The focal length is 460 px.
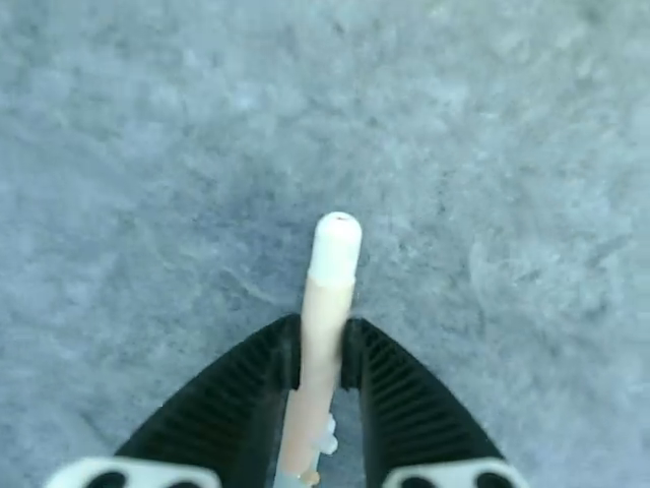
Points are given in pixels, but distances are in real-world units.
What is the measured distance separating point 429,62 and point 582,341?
8.5cm

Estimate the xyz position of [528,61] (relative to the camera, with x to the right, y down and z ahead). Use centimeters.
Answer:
(4.3, -4.1, 10.2)

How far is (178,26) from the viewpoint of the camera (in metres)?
0.10

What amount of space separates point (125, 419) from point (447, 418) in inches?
4.07

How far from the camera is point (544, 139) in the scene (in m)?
0.11

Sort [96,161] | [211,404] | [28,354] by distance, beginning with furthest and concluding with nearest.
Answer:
1. [28,354]
2. [96,161]
3. [211,404]

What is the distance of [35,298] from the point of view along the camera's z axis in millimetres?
127

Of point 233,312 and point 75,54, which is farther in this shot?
point 233,312

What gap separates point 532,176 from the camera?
0.11 metres

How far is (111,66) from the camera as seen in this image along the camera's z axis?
10.4 centimetres

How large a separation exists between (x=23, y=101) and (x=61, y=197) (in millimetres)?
24

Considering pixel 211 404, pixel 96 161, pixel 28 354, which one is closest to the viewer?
pixel 211 404

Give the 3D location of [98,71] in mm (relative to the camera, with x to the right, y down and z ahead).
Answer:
(-54, -39, 105)

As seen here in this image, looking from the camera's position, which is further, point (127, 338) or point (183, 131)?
point (127, 338)

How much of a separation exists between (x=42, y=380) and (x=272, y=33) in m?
0.12

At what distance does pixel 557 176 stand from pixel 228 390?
0.295 feet

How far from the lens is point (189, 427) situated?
85 mm

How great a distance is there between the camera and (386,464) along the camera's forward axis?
0.259ft

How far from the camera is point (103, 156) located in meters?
0.11

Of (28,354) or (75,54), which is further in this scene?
(28,354)

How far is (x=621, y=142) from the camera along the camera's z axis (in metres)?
0.11

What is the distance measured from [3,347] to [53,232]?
0.04 m

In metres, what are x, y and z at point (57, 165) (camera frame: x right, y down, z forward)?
(-0.068, -0.020, 0.113)
